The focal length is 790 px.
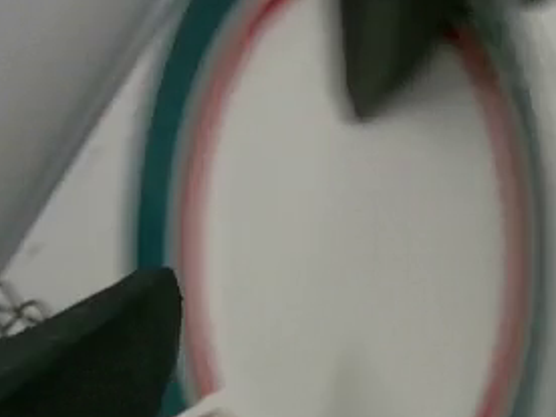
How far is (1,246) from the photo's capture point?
669 mm

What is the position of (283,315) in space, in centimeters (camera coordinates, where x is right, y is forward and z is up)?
(0.2, 24.1, -3.2)

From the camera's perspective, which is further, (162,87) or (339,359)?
(162,87)

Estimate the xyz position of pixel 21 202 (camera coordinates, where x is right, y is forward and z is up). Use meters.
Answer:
(-0.203, 0.677, 0.005)

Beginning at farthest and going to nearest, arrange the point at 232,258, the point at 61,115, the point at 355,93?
the point at 61,115 > the point at 232,258 > the point at 355,93

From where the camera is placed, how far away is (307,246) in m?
0.236

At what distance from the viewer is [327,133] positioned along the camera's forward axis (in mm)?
228

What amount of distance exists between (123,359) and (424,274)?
0.110m

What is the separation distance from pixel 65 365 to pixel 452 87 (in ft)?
0.390

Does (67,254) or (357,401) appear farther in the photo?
(67,254)

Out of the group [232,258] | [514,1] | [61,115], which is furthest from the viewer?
[61,115]

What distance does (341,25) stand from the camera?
7.35 inches

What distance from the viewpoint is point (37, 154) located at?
672 millimetres

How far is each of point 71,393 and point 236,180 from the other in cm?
17.2

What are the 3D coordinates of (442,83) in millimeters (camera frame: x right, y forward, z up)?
(40, 189, 31)

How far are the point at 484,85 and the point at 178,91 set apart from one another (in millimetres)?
127

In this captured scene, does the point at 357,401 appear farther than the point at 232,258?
No

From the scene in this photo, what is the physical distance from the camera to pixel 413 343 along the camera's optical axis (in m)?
0.199

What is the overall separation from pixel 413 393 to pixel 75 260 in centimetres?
45.0

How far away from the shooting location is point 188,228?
0.910 feet

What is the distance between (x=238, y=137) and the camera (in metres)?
0.260

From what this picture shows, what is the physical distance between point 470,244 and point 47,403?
117 millimetres

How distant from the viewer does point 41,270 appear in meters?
0.627
